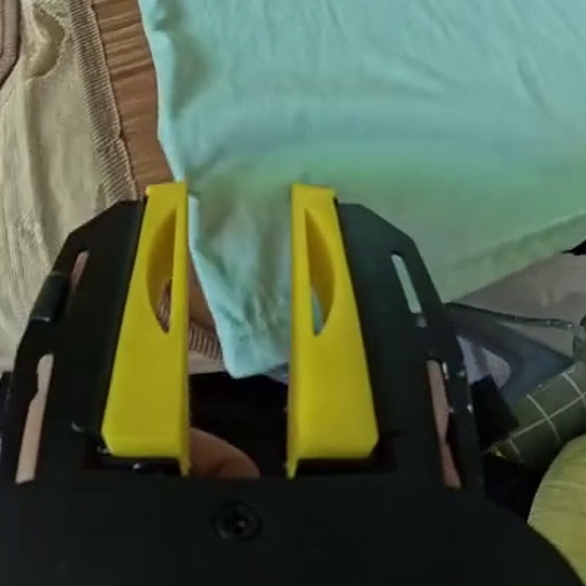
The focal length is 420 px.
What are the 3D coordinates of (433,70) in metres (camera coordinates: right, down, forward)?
(0.099, -0.145, 0.248)

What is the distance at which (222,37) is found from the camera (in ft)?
0.735

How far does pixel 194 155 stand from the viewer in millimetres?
213

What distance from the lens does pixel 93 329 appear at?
78mm

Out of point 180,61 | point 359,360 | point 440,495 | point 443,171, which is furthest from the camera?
point 443,171

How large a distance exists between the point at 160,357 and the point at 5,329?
179 mm

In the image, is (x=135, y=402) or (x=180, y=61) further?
(x=180, y=61)

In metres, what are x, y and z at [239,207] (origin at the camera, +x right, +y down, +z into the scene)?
(-0.029, -0.046, 0.221)

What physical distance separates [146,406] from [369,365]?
4.1cm

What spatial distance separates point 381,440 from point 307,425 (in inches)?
0.52

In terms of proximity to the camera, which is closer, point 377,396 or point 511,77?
point 377,396

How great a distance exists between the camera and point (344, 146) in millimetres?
236

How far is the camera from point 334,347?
0.083 meters

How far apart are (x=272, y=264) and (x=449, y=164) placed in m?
0.130

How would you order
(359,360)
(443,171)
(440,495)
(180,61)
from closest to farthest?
(440,495)
(359,360)
(180,61)
(443,171)

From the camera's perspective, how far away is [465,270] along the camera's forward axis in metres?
0.256

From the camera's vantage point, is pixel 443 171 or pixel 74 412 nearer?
pixel 74 412

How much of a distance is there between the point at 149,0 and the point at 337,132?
0.488 ft

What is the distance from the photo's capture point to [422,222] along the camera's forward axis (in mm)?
246

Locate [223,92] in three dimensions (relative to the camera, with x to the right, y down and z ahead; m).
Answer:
(-0.039, -0.116, 0.221)

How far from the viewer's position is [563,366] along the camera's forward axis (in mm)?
423

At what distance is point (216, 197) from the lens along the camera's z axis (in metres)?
0.217

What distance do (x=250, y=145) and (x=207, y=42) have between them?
0.250 feet
